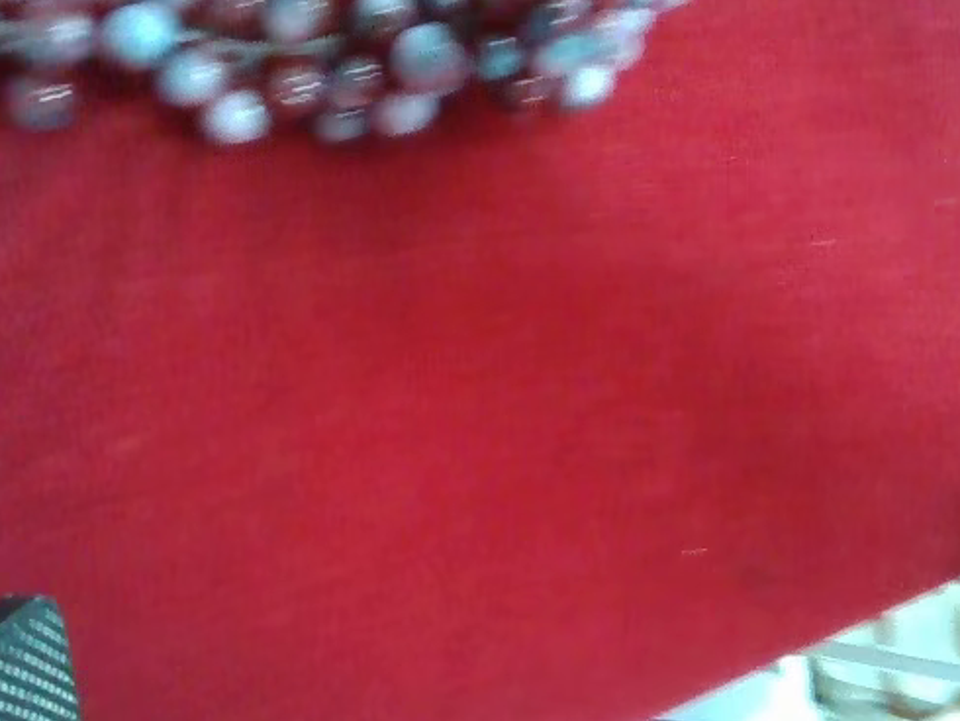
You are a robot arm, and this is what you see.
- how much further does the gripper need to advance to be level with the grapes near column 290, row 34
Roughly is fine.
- 0.28m
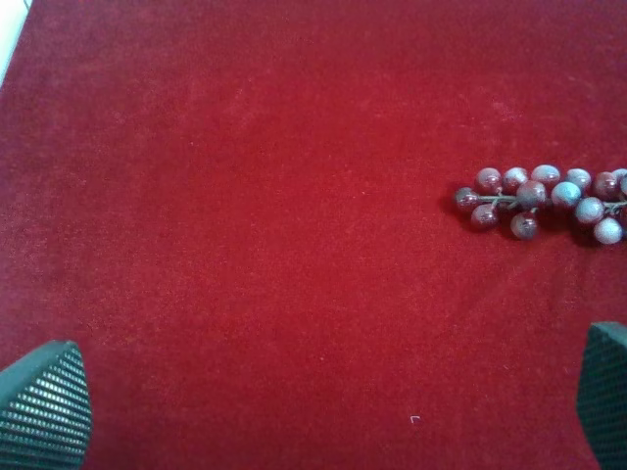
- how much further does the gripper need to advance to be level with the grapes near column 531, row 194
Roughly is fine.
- 0.28m
